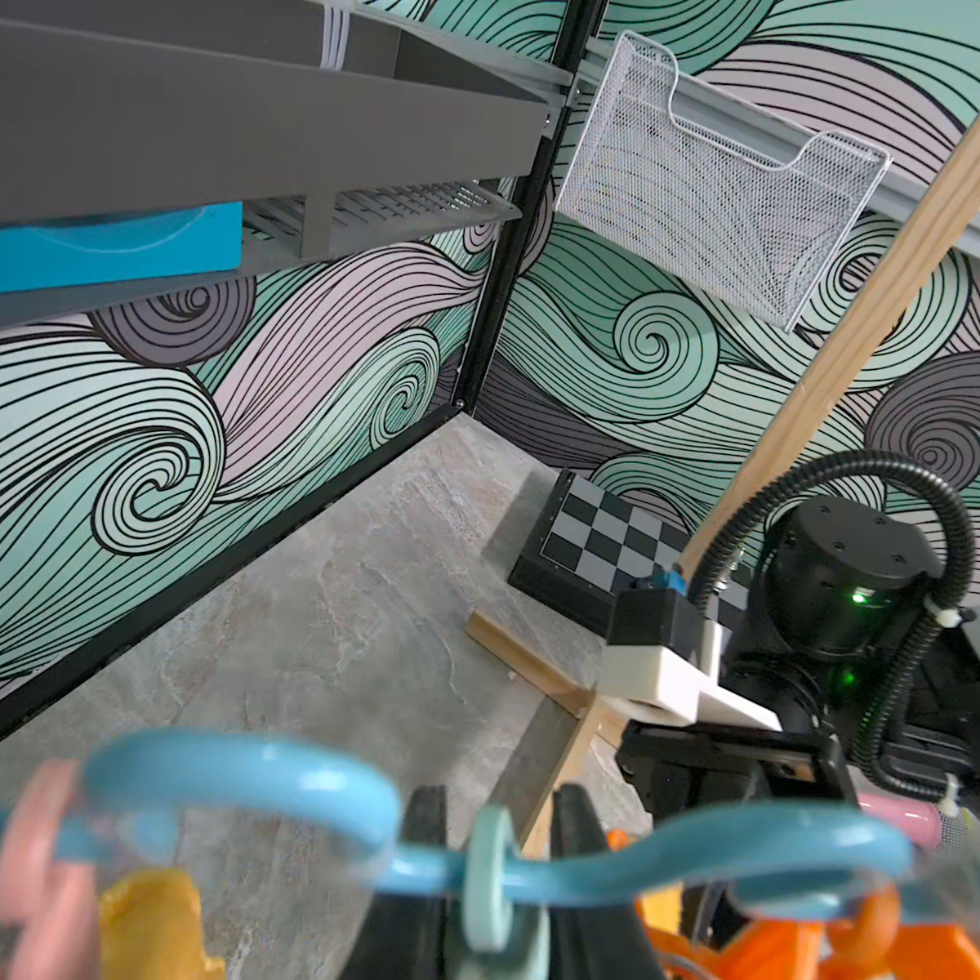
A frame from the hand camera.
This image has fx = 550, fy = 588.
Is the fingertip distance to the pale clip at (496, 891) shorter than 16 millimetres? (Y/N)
N

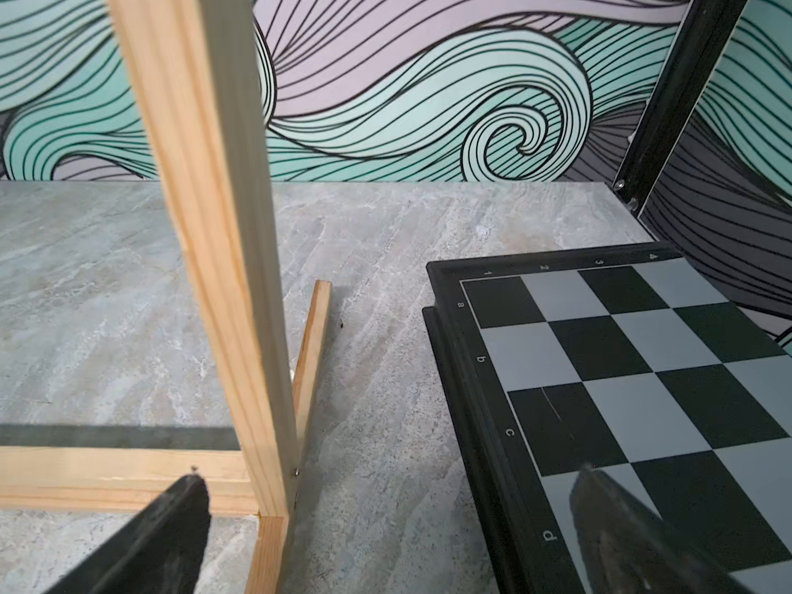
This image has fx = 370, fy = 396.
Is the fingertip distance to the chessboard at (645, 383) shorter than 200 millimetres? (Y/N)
Y

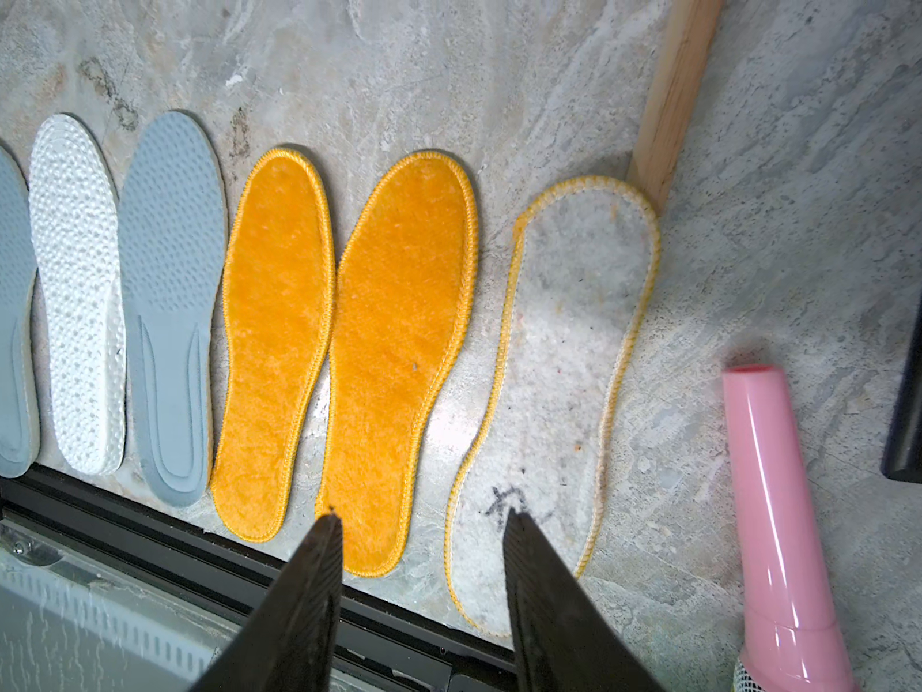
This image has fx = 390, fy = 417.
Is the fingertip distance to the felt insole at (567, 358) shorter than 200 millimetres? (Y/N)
Y

